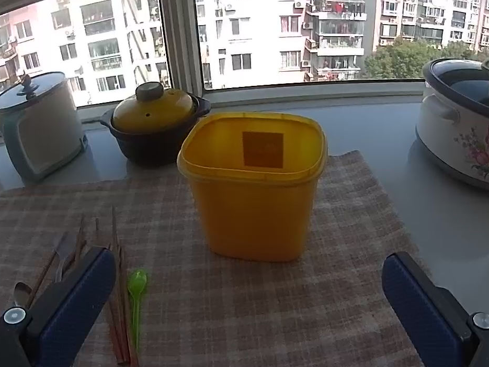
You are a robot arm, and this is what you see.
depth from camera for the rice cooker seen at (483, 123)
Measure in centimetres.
Looks like 36.9 centimetres.

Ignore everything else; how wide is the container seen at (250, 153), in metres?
Roughly 0.120 metres.

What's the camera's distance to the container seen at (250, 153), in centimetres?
Its depth is about 39.8 centimetres.

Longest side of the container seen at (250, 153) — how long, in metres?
0.170 metres or so.

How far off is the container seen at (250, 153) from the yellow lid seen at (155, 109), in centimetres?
Just about 19.9 centimetres.

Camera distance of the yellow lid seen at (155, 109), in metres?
I'd estimate 0.503 metres.

